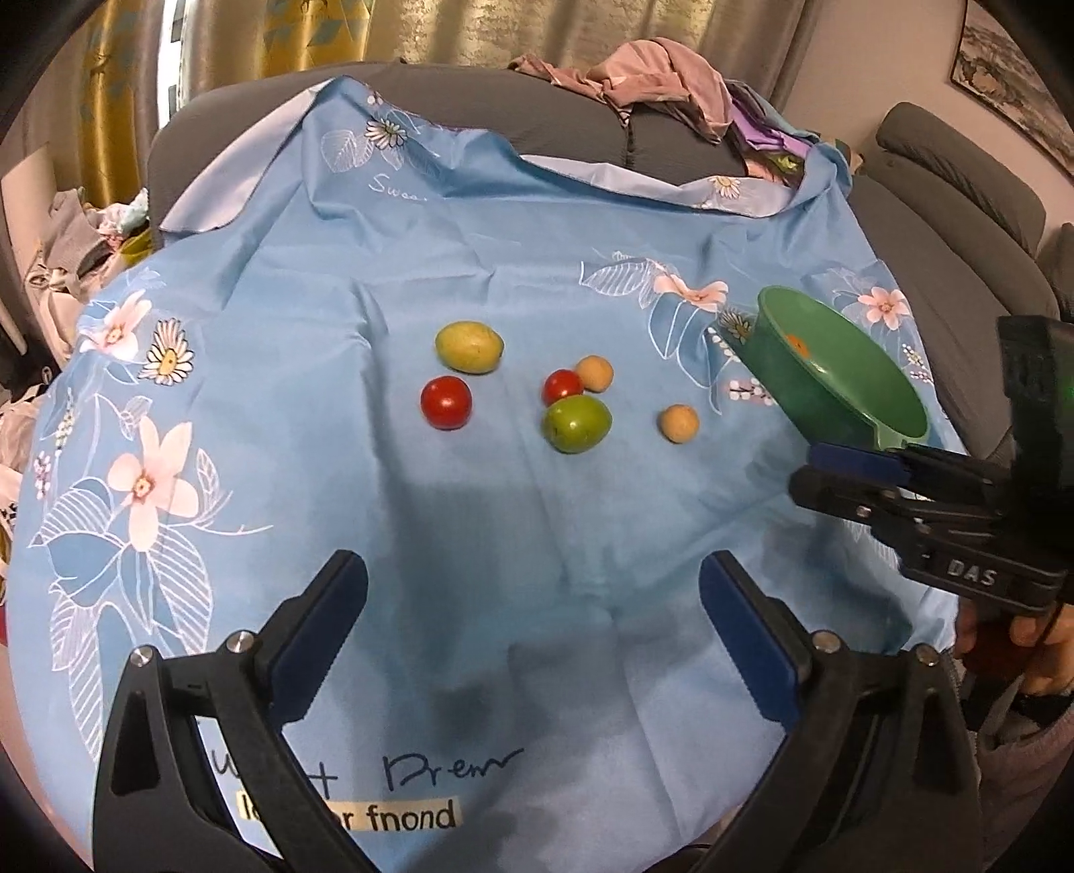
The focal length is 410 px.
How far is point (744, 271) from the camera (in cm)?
53.2
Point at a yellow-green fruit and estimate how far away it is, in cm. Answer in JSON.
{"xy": [468, 346], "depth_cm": 26.0}
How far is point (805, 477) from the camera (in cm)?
15.5
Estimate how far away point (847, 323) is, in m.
0.353
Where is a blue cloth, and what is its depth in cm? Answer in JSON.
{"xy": [233, 426], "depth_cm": 20.5}
